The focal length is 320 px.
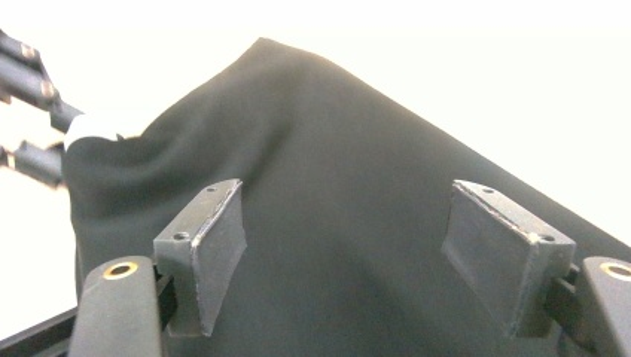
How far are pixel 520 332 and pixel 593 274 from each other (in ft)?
0.067

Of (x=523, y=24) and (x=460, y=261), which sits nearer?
(x=460, y=261)

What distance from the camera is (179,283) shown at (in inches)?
2.69

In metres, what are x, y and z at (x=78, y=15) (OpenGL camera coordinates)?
(-0.219, 0.151, -0.297)

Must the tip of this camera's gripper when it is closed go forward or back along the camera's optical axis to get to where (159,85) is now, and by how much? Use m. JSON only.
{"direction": "forward", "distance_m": 0.127}

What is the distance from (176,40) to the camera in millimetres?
269

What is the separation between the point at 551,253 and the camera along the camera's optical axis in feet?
0.214

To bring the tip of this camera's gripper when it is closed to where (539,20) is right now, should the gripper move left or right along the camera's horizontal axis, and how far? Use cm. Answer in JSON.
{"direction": "right", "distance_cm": 17.0}

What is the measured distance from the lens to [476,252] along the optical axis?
85 millimetres

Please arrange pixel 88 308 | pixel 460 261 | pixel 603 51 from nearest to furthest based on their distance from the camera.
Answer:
pixel 88 308, pixel 460 261, pixel 603 51

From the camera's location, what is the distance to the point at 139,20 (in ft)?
0.947

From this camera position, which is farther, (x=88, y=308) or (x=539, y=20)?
(x=539, y=20)

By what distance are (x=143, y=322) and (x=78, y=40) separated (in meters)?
0.319

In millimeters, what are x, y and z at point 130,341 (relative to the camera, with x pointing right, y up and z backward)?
(-27, -24, -47)

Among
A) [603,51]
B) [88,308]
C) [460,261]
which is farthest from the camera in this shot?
[603,51]

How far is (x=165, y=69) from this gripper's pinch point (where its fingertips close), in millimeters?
206

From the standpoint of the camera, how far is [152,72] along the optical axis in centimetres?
24.8

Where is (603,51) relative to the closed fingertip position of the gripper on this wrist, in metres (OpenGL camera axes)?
(0.200, 0.098, -0.120)

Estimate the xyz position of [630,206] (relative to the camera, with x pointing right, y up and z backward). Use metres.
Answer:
(0.166, -0.015, -0.169)

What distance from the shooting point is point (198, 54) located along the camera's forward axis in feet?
0.841

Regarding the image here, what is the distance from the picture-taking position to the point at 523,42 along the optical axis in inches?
9.58

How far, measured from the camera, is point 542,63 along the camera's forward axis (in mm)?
230

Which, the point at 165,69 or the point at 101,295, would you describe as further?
the point at 165,69

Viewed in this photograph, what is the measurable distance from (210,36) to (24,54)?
0.130 metres

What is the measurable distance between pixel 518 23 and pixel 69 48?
0.370 metres

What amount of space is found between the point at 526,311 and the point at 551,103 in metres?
0.194
